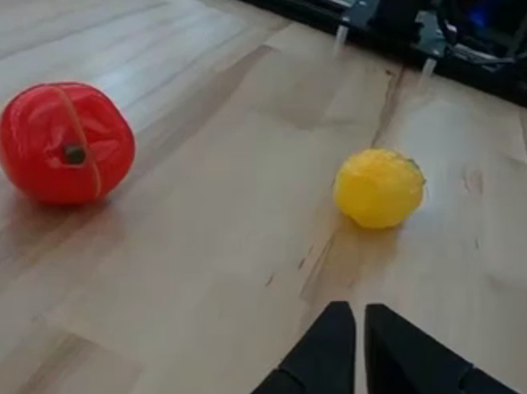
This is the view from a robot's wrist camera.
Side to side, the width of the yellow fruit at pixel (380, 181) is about 5 centimeters.
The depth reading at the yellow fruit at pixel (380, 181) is 29 centimeters.
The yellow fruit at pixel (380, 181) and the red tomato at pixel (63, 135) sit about 16 centimeters from each other.
